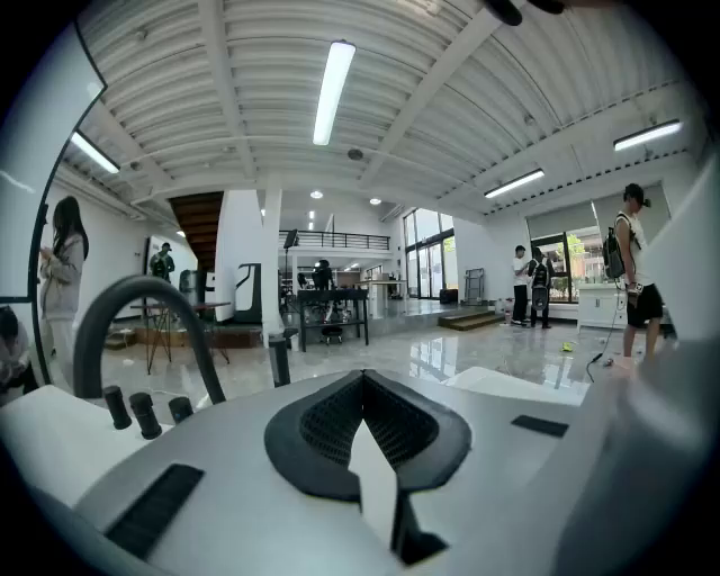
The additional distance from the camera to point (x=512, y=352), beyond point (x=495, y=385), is 4.4 feet.
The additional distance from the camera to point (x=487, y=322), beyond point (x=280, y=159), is 3.5 feet.
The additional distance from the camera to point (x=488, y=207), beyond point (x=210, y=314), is 3.3 feet.
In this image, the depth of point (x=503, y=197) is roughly 10.2 feet.
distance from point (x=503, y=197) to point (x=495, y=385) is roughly 15.6 feet
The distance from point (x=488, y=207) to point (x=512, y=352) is 12.8 feet.
